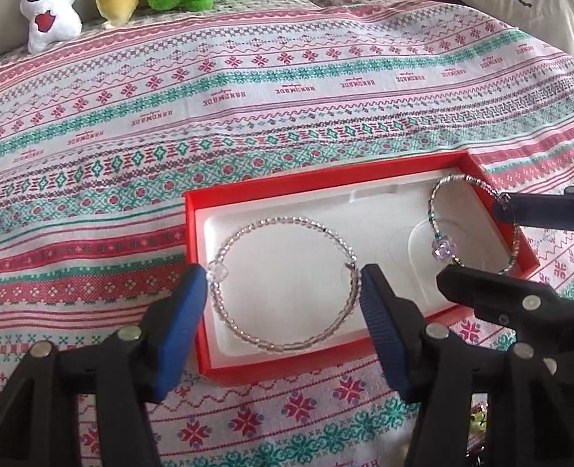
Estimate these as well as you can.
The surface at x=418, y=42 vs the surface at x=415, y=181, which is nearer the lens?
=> the surface at x=415, y=181
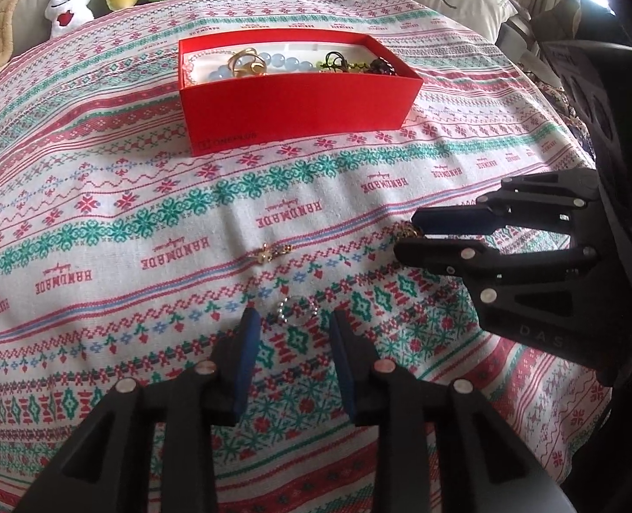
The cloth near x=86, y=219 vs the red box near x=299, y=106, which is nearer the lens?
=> the cloth
